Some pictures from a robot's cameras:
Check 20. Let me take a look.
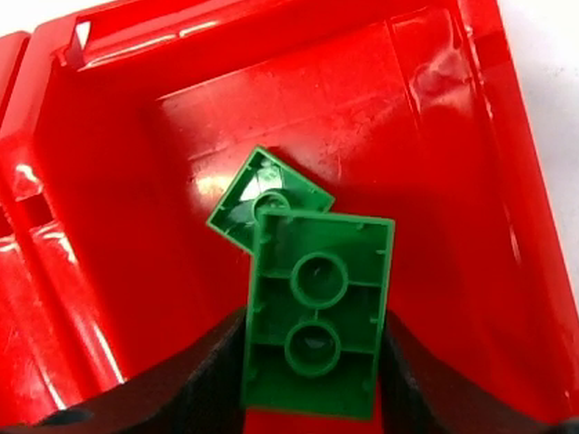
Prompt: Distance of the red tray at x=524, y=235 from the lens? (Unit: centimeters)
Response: 12.6

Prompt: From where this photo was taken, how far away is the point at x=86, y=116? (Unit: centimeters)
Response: 16.2

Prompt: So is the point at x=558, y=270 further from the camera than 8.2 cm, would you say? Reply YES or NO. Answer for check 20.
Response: YES

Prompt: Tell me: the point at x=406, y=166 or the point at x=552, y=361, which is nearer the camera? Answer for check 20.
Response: point at x=552, y=361

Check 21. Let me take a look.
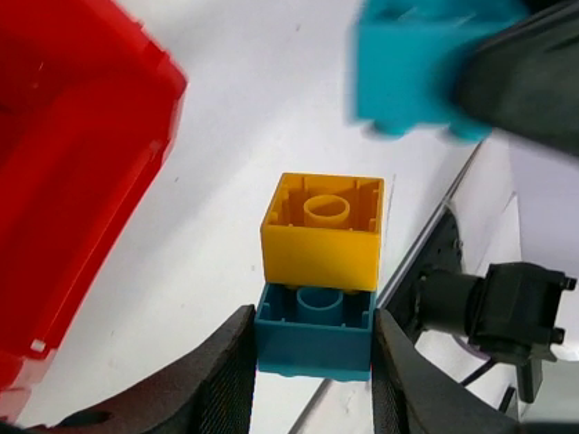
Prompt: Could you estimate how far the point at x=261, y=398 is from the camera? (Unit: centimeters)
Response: 37.9

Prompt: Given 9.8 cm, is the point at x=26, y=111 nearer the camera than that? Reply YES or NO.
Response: NO

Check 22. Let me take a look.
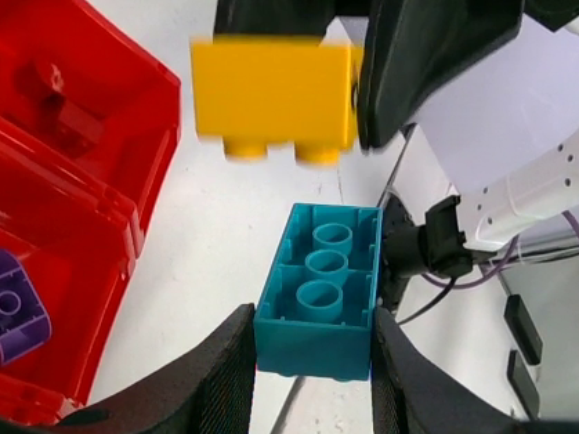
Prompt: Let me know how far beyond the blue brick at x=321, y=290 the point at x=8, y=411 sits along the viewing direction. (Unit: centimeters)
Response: 11.4

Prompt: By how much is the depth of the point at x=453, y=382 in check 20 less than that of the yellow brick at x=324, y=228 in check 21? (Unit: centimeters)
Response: 4.6

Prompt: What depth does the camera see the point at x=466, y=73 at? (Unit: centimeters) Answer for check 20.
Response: 12.5

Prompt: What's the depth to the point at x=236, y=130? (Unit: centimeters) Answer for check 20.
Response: 19.5

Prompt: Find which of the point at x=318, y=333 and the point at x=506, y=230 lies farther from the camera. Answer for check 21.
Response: point at x=506, y=230

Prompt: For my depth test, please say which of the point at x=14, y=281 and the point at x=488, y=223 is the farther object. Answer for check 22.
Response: point at x=488, y=223

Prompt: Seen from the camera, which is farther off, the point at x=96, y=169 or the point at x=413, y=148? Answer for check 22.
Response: point at x=413, y=148

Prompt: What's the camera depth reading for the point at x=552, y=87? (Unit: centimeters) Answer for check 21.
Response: 8.9

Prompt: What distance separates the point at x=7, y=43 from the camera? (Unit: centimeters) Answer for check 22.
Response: 39.0

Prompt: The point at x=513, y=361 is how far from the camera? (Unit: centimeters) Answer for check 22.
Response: 99.0

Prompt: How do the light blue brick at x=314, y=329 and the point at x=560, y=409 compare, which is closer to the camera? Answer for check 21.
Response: light blue brick at x=314, y=329

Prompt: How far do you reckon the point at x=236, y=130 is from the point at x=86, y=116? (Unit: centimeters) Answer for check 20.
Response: 5.2

